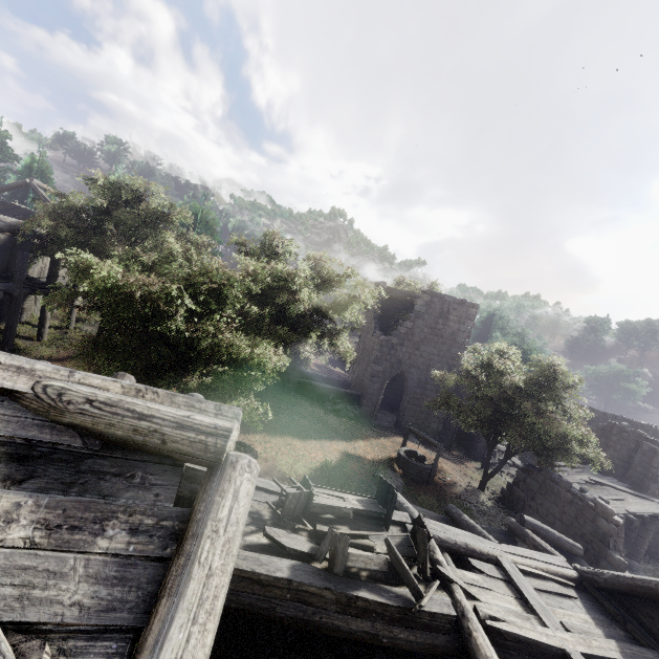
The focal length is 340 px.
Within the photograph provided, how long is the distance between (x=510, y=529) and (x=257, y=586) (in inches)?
372

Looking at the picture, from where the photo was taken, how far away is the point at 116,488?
9.29 ft

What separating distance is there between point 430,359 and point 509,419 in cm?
813

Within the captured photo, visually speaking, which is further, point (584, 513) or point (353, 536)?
point (584, 513)

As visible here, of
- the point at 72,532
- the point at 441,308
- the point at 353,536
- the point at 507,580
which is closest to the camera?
the point at 72,532

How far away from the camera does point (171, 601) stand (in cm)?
225

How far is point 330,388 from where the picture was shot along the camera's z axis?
23269 millimetres

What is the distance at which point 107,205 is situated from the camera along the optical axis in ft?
49.7

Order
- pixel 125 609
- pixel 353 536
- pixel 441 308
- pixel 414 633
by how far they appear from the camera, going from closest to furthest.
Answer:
pixel 125 609, pixel 414 633, pixel 353 536, pixel 441 308

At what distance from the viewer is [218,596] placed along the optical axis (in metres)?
2.38

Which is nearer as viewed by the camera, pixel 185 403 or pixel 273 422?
pixel 185 403

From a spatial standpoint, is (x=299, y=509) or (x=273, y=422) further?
(x=273, y=422)

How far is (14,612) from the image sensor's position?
2.07 meters

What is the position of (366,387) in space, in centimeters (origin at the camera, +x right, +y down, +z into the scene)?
(251, 398, 2284)

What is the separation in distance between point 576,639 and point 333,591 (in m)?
5.01

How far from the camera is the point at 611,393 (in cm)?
7361

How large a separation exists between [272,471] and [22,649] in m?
11.4

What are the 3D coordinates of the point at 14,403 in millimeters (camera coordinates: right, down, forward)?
(-2814, 670, 2993)

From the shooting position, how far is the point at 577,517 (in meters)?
13.2

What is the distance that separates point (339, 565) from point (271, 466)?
7.76 metres

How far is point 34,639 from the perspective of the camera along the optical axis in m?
2.02

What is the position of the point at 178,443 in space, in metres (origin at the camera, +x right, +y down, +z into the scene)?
(-1.35, 1.03, 3.01)

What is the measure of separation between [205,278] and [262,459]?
25.9 feet
